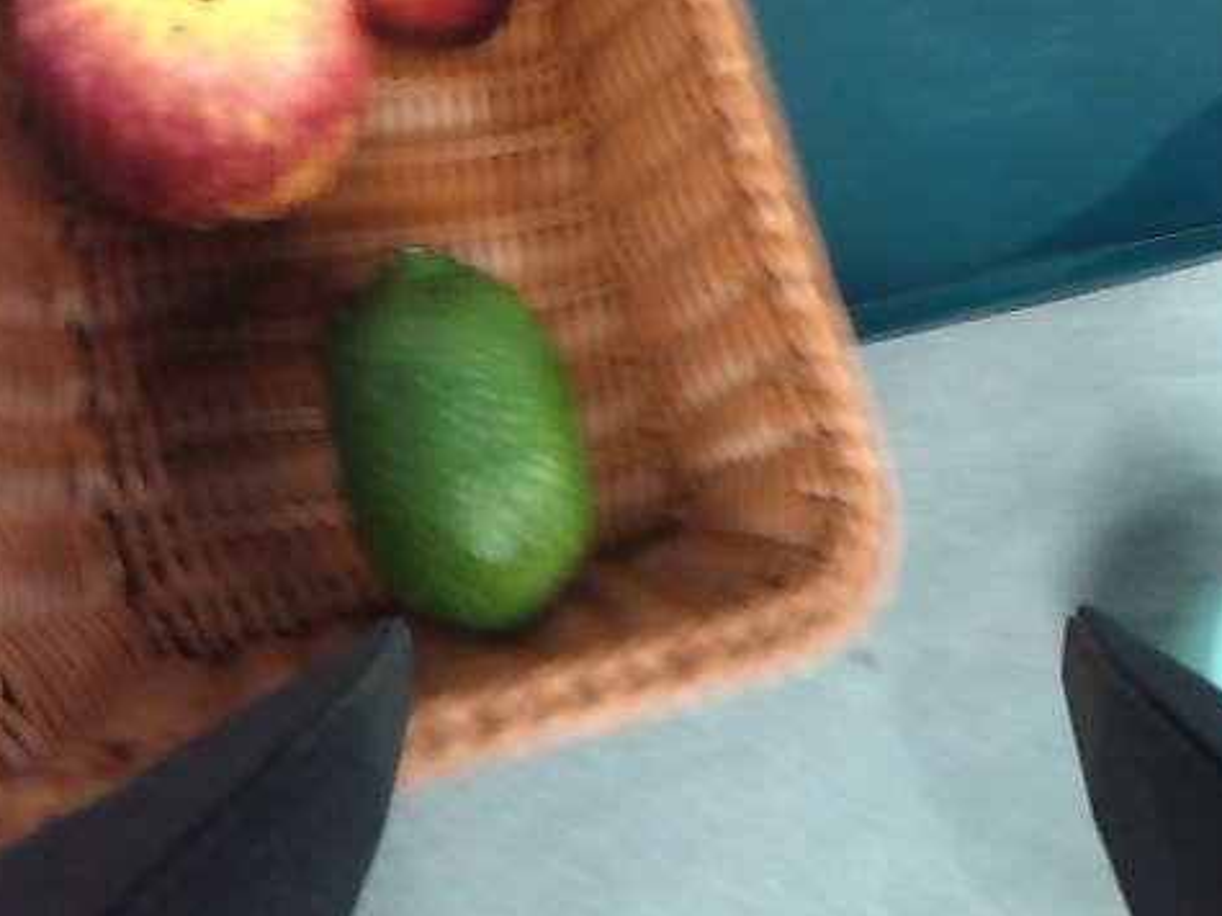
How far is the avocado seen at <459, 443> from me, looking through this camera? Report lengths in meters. 0.241 m.
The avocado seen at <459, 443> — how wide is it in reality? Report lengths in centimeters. 5.1 cm.
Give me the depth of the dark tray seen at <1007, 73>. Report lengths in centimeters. 39.6 cm.
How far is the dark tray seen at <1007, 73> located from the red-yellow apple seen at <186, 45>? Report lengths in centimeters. 26.0 cm.
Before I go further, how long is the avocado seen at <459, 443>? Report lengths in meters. 0.089 m.
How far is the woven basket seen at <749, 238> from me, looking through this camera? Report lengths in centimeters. 28.5 cm.
